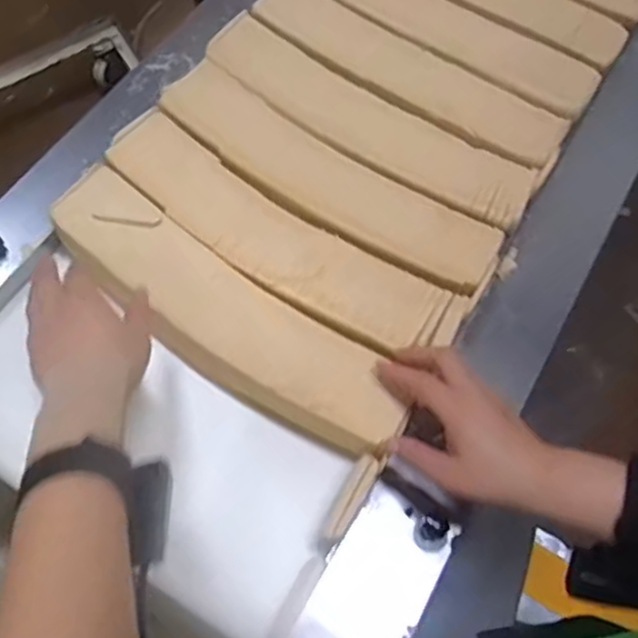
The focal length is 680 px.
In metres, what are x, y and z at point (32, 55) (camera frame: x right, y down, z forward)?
(-0.753, -0.690, 1.792)

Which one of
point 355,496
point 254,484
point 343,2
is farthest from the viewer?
point 343,2

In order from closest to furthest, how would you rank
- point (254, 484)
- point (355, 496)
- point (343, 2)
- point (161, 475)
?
1. point (161, 475)
2. point (355, 496)
3. point (254, 484)
4. point (343, 2)

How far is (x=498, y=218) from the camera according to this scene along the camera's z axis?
656 millimetres

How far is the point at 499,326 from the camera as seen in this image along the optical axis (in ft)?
2.195

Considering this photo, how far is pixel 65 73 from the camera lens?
182.6 cm

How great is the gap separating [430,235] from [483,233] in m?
0.052

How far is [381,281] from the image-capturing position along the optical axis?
1.997 ft

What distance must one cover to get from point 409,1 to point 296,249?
33.8 cm

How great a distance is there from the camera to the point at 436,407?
51.8cm

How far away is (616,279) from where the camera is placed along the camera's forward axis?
5.665 feet

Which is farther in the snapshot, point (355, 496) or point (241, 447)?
point (241, 447)

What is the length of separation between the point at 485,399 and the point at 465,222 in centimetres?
20.2

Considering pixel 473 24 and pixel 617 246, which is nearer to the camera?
pixel 473 24

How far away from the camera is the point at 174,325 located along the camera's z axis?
578 mm

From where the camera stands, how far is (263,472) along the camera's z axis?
60.4 cm

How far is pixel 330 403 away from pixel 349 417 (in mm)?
19

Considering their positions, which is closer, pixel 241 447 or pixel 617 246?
pixel 241 447

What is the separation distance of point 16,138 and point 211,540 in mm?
1644

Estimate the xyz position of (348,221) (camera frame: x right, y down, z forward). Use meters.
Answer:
(0.028, -0.091, 0.639)

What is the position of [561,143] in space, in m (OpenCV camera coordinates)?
(0.256, -0.186, 0.722)

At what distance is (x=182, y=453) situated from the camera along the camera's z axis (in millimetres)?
604

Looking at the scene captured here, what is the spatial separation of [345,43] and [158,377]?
16.49 inches
